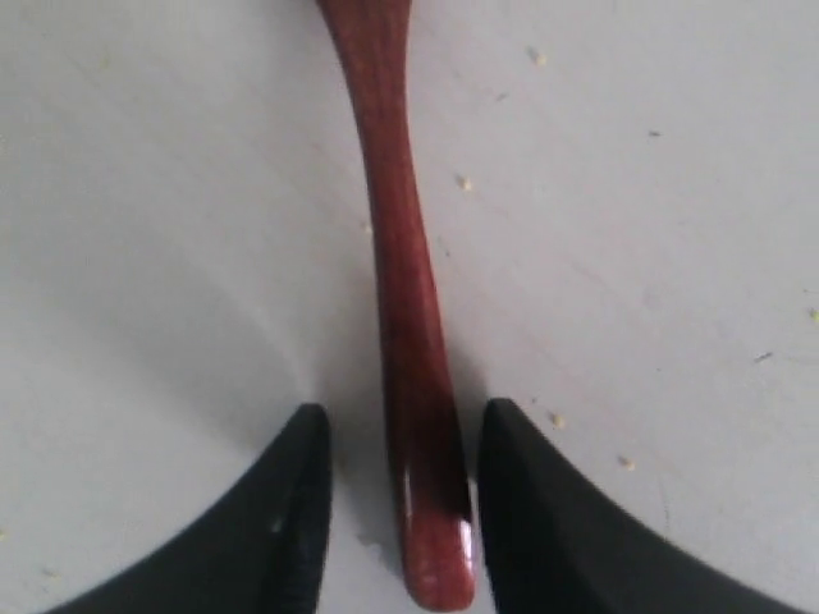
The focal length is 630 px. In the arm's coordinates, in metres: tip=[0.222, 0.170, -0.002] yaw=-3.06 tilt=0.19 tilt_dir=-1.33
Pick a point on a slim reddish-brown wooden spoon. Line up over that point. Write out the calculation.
Slim reddish-brown wooden spoon: pixel (367, 28)
Where the gripper would land: (404, 434)
Offset right in the picture ≈ -0.008 m
Offset up in the picture ≈ 0.077 m
Picture right, in the arm's axes = (cos(yaw), sin(yaw)) = (cos(-3.06), sin(-3.06)) = (-0.997, -0.082)
Picture up, in the arm's axes = (-sin(yaw), cos(yaw)) = (0.082, -0.997)
Move = offset right * picture right + offset up * picture up = -0.008 * (-0.997, -0.082) + 0.077 * (0.082, -0.997) = (0.014, -0.076) m
New position = tip + move = (0.222, 0.170) + (0.014, -0.076) = (0.236, 0.094) m
Distance to move = sqrt(0.014^2 + (-0.076)^2) = 0.077 m
Lined up before moving (within 0.02 m)? 0.077 >= 0.02, so no
